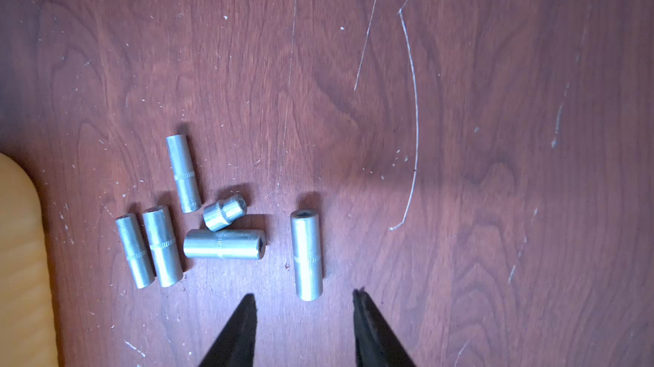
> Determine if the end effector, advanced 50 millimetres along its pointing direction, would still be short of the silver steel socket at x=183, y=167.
yes
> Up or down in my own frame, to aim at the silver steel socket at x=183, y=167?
up
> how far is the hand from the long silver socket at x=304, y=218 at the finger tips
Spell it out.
forty-nine millimetres
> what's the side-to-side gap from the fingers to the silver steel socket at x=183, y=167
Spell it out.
seventy-eight millimetres left
